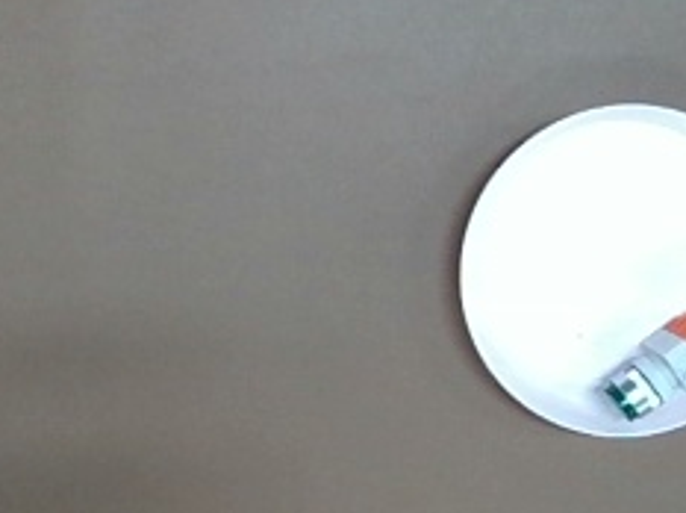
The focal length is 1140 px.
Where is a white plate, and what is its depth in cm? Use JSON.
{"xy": [631, 213], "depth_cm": 64.0}
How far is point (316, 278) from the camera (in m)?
0.65
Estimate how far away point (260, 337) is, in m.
0.65
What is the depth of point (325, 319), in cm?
65.0
